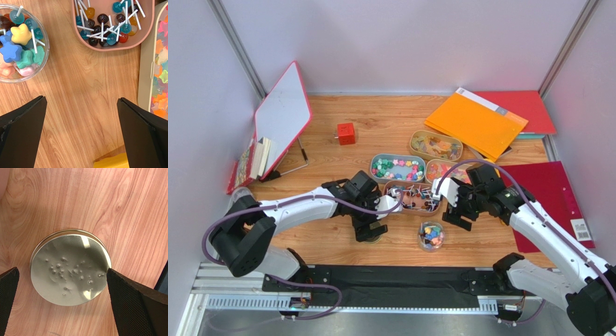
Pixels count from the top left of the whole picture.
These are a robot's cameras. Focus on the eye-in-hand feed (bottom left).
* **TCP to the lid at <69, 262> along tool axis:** 7 mm
